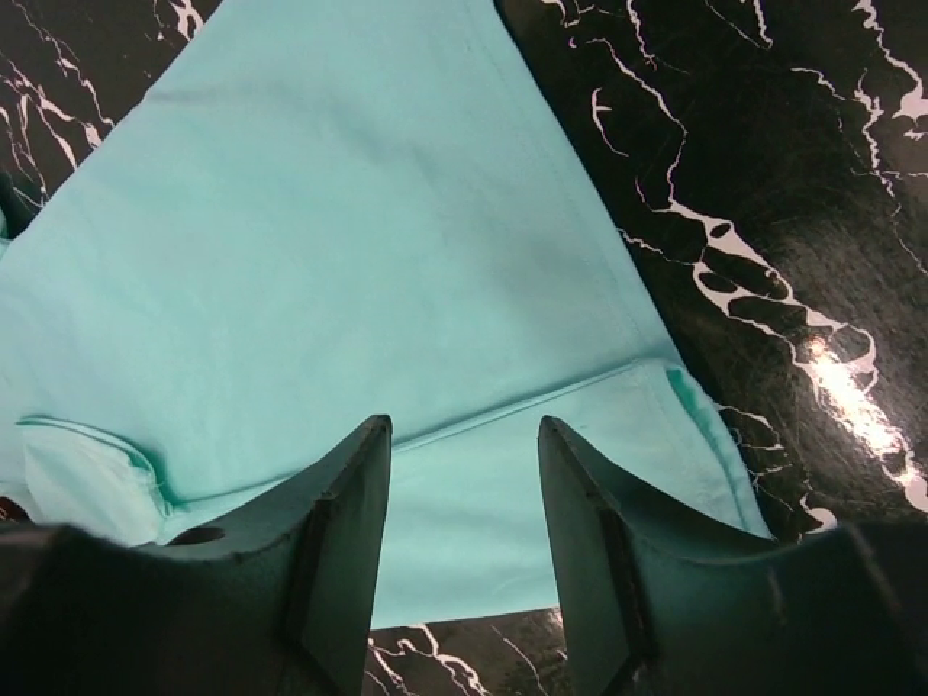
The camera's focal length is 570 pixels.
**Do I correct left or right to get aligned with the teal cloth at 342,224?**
Left.

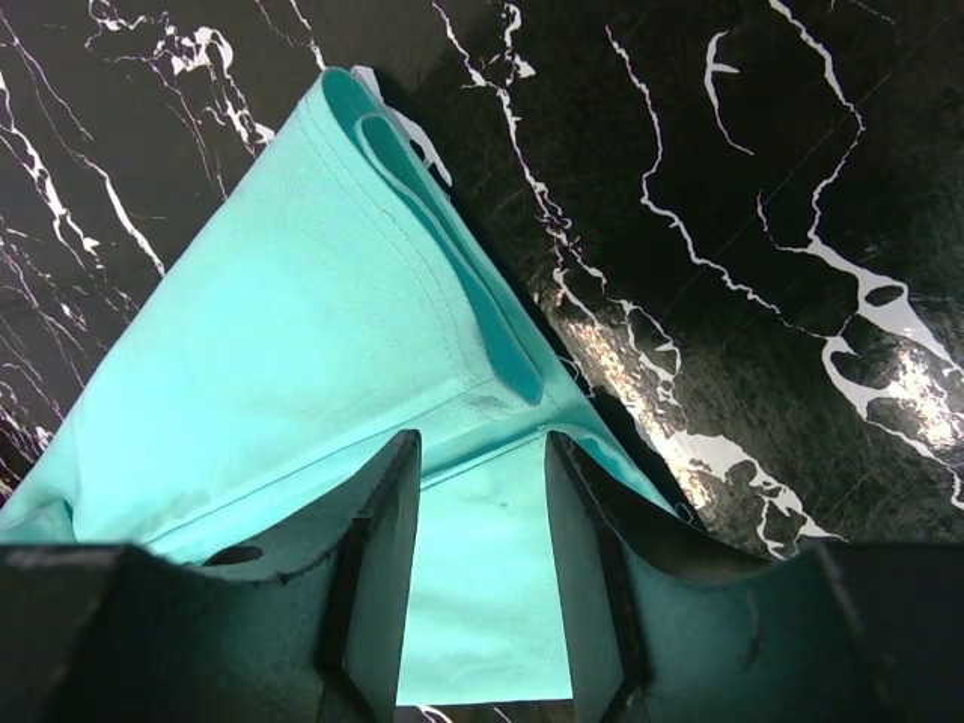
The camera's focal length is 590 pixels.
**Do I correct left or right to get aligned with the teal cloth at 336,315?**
Left.

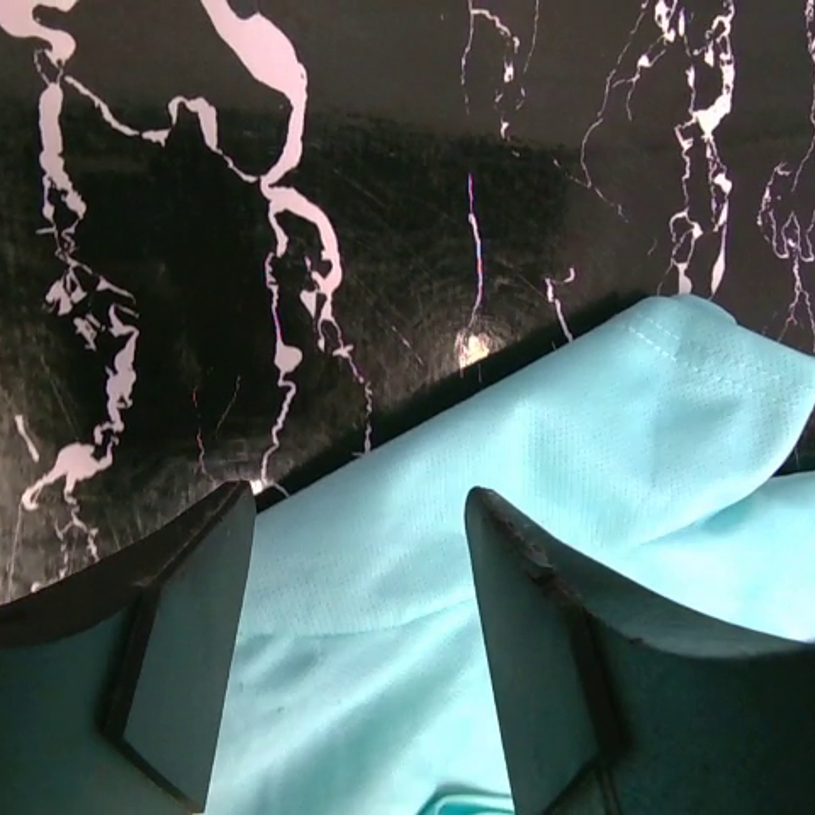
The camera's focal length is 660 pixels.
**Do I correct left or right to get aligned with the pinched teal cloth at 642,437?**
Right.

